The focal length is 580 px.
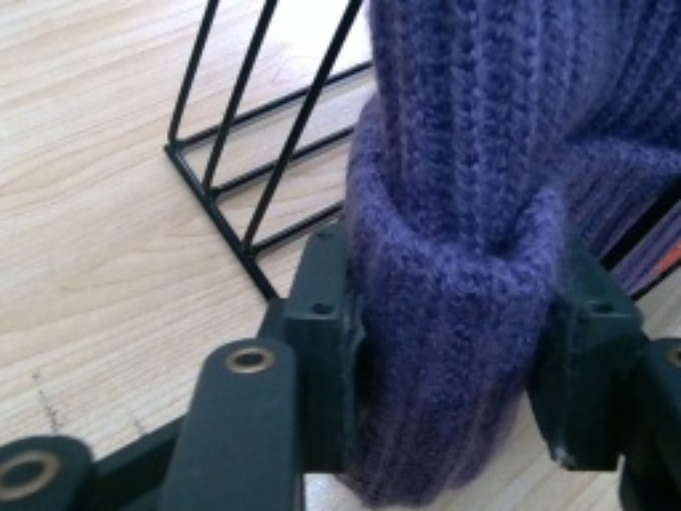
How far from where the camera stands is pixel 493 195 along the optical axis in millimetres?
72

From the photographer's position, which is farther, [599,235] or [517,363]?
[599,235]

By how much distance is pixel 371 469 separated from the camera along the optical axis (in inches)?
3.81

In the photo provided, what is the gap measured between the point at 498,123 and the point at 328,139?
182mm

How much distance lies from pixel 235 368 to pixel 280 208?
162mm

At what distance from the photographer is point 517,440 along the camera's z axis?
0.604 feet

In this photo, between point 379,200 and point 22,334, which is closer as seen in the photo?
point 379,200

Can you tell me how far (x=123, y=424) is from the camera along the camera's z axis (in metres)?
0.185

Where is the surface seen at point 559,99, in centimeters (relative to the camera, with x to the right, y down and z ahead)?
(2.7, -1.9, 6.9)

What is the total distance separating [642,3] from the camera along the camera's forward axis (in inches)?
2.93

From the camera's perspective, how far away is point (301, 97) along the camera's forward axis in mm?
261

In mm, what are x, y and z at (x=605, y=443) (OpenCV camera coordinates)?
(35, 25, 75)

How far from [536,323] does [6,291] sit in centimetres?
19.3

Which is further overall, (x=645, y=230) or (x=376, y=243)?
(x=645, y=230)

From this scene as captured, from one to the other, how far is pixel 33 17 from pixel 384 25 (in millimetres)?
284

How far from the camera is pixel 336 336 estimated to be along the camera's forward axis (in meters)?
0.075

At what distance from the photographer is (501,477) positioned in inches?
7.00
